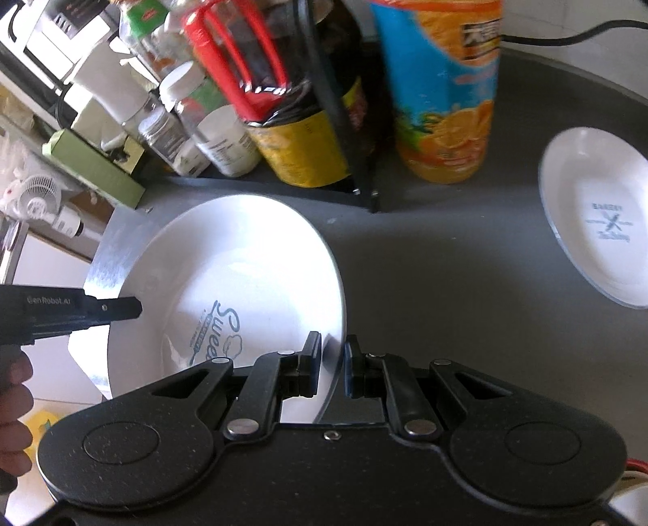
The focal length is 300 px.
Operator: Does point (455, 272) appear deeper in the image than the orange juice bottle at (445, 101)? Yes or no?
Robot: yes
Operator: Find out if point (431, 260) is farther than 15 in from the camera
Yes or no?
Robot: no
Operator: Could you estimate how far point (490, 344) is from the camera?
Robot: 19.5 cm
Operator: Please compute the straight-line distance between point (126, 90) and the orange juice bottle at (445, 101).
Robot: 31.9 cm
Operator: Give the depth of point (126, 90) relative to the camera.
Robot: 23.2 cm
